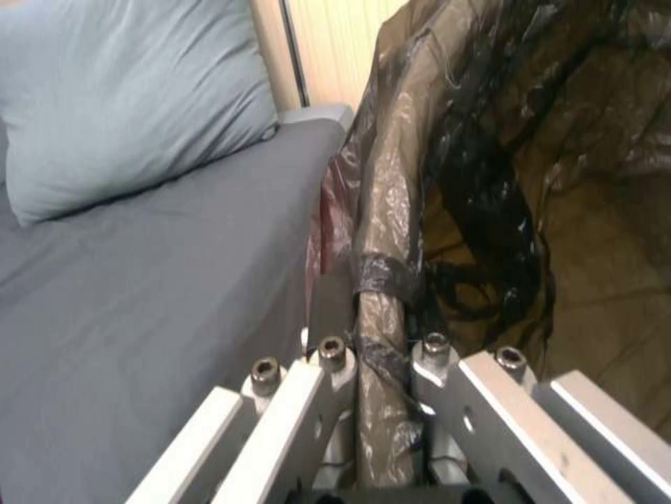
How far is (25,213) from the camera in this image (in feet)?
2.66

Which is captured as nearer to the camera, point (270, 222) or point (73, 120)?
point (270, 222)

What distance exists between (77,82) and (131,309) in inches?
21.49

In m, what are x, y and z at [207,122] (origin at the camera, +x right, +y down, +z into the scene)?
(-0.275, -0.225, 0.752)

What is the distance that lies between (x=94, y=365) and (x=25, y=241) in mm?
538

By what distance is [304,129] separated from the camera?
0.79m

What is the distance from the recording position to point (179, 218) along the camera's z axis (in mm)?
636

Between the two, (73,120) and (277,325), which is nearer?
(277,325)

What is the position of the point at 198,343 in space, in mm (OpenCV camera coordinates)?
(-156, 73, 399)

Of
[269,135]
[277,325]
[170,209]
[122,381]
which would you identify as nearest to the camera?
[122,381]

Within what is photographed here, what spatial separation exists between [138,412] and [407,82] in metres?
0.35

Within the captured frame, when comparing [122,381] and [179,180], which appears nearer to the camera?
[122,381]

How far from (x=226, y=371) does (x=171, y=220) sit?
0.33m

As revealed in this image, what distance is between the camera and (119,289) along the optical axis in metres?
0.52

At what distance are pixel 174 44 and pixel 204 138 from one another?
0.554 ft

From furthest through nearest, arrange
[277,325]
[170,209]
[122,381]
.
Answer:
[170,209], [277,325], [122,381]

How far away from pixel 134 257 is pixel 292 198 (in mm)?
273

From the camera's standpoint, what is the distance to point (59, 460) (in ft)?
1.08

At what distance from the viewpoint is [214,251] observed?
1.718ft

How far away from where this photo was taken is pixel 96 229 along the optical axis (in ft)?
2.31

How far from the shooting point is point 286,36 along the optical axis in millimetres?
868

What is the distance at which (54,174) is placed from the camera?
77.5cm

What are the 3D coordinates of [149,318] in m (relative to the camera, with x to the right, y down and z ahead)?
(-0.238, 0.058, 0.446)
